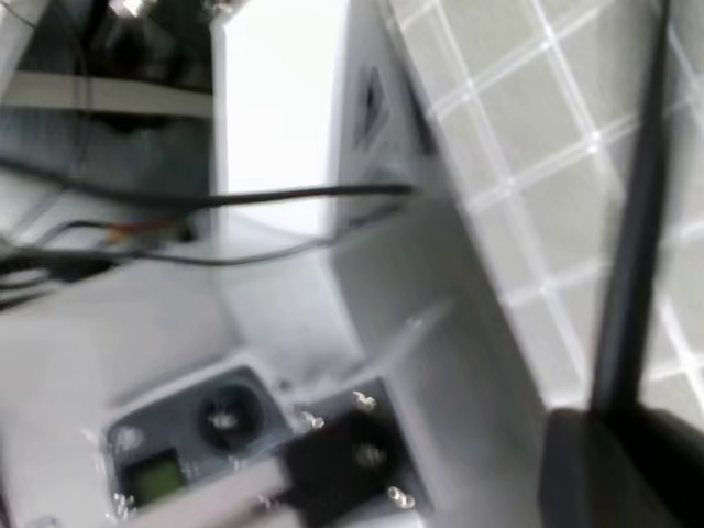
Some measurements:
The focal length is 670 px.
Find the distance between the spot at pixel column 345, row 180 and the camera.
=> About 18.2 inches.
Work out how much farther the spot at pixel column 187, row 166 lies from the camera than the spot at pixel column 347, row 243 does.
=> About 28.2 inches.
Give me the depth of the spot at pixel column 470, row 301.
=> About 21.9 inches.
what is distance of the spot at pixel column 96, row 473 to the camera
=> About 20.0 inches.
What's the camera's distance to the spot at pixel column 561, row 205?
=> About 11.1 inches.
